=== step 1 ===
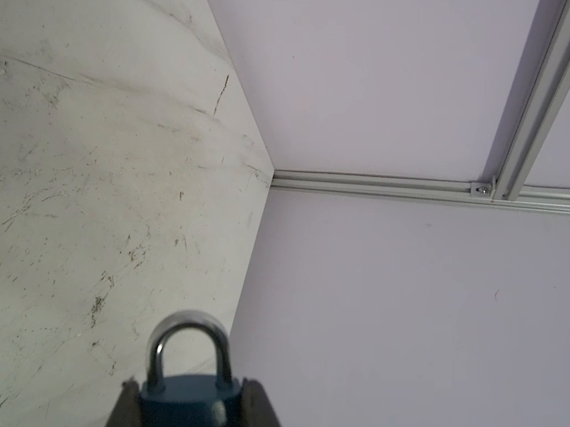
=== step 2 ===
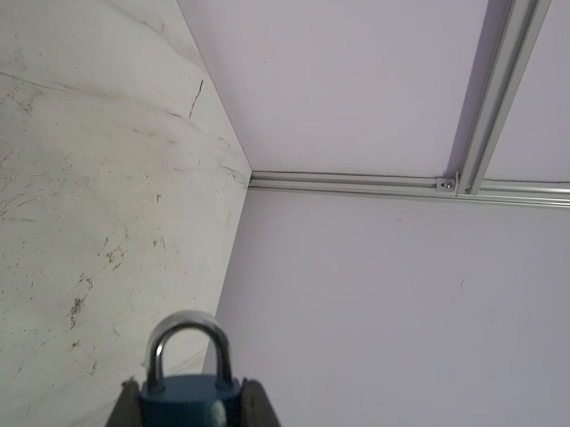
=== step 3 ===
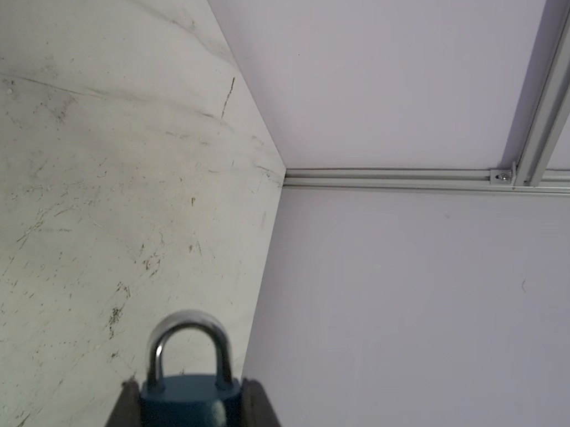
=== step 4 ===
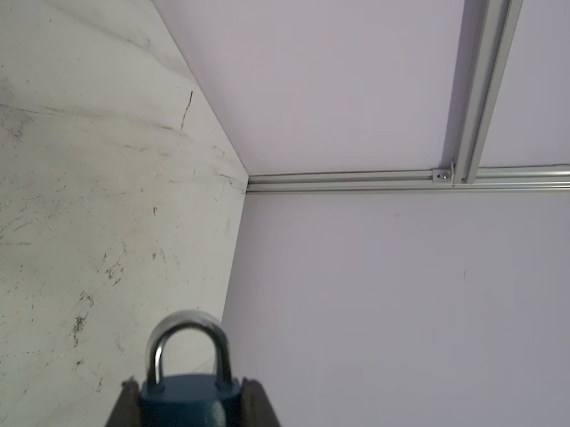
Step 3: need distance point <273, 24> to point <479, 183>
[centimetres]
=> The distance is about 43.7 cm.
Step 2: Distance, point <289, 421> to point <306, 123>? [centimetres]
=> Roughly 47.3 cm.
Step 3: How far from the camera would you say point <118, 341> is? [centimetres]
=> Depth: 34.6 cm.
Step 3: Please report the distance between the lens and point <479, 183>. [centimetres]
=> Approximately 72.7 cm.
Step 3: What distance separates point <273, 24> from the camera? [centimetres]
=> Around 51.6 cm.
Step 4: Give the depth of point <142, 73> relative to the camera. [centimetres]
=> Looks like 43.4 cm.
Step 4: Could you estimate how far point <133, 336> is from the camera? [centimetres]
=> That's 42.8 cm.
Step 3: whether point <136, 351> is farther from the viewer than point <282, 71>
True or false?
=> False.
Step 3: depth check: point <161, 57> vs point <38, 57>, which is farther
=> It's point <161, 57>.
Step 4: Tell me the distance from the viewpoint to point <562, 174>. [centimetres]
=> Around 70.9 cm.
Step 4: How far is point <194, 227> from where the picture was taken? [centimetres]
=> About 57.6 cm from the camera.
